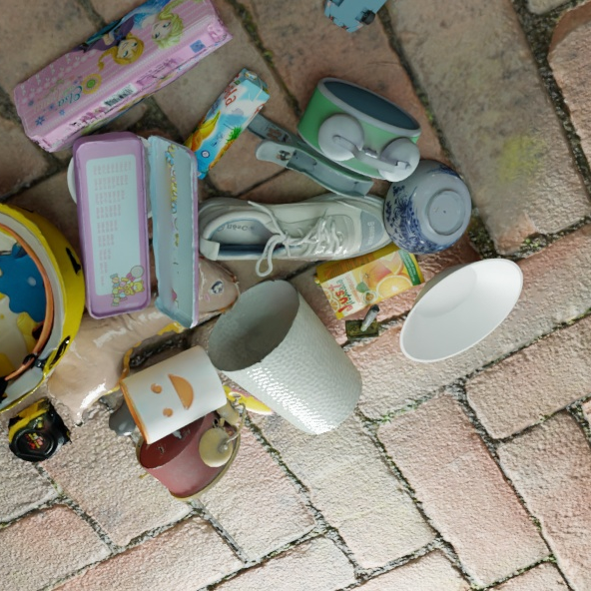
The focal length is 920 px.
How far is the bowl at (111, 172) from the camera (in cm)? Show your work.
Edge pixels: (92, 135), (92, 228)
Actual size ~ 10.2 cm
Apparent size = 228 - 135 = 93 px
Depth = focal length * actual size / apparent size = 920 * 10.2 / 93 = 100.9 cm
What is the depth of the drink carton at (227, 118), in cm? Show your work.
Edge pixels: (265, 83), (196, 169)
Actual size ~ 11.9 cm
Apparent size = sqrt((265 - 196)**2 + (169 - 83)**2) = 110 px
Depth = focal length * actual size / apparent size = 920 * 11.9 / 110 = 99.5 cm
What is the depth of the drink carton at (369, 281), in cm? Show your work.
Edge pixels: (325, 295), (415, 258)
Actual size ~ 11.9 cm
Apparent size = sqrt((415 - 325)**2 + (295 - 258)**2) = 97 px
Depth = focal length * actual size / apparent size = 920 * 11.9 / 97 = 112.9 cm
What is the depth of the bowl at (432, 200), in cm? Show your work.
Edge pixels: (427, 159), (427, 254)
Actual size ~ 10.9 cm
Apparent size = 254 - 159 = 95 px
Depth = focal length * actual size / apparent size = 920 * 10.9 / 95 = 105.6 cm
